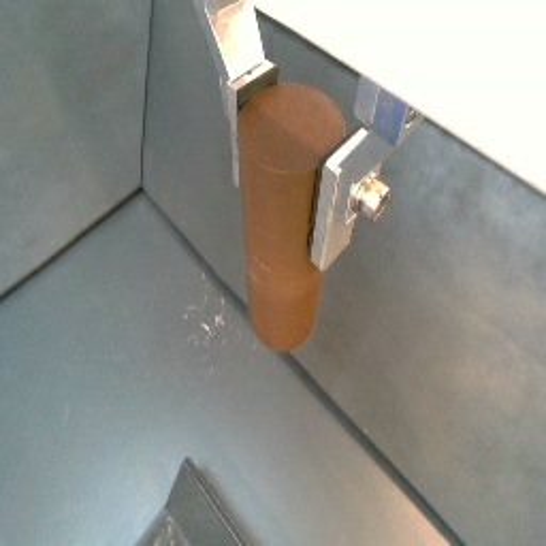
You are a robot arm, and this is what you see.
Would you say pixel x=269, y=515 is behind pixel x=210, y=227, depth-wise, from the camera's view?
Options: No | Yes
No
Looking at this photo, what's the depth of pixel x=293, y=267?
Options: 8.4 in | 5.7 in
5.7 in
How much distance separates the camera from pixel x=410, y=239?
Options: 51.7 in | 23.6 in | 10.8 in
10.8 in
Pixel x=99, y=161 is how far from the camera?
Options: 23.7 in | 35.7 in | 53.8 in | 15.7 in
15.7 in
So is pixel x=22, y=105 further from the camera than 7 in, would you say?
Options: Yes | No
Yes
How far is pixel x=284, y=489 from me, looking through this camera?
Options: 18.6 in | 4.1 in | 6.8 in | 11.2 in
11.2 in
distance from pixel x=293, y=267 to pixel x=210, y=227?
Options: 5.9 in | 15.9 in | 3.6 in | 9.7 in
9.7 in
